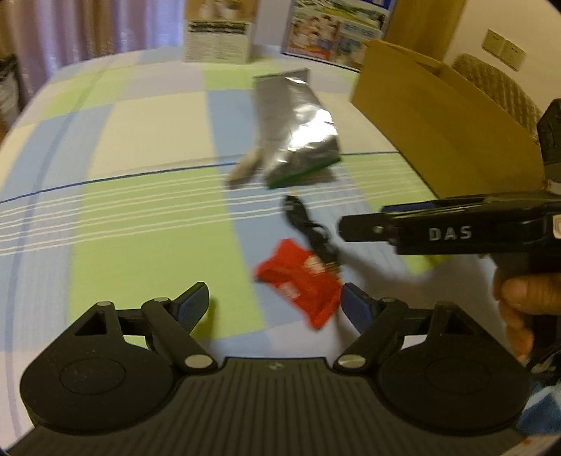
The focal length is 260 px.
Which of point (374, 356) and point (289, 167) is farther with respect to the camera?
point (289, 167)

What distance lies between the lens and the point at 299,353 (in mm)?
166

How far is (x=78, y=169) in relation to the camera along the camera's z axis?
0.226 metres

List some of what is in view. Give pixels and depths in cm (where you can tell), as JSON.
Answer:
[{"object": "brown cardboard box", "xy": [445, 116], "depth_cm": 25.0}, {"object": "green bottom strip", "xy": [300, 175], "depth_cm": 25.5}, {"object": "coiled black cord", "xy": [308, 228]}, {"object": "red wrapper", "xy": [302, 280]}, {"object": "checked tablecloth", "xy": [123, 175], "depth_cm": 23.3}]

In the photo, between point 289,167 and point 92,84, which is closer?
point 289,167

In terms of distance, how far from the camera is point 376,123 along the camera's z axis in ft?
1.223

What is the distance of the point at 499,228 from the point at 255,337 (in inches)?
6.29

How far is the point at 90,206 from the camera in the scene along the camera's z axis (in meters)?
0.205

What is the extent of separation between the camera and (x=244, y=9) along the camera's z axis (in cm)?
34.9

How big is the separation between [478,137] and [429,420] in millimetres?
296

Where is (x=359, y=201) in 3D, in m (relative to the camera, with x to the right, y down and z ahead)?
(0.087, -0.023, 0.267)

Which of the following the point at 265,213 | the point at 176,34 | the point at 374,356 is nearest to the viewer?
the point at 374,356

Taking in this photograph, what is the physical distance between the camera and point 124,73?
1.220 feet

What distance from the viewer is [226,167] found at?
10.34 inches

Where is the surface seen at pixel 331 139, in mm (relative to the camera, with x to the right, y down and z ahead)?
(54, -82, 244)

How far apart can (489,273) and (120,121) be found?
0.510 metres

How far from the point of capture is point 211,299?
0.179 metres

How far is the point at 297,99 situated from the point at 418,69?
17.6cm
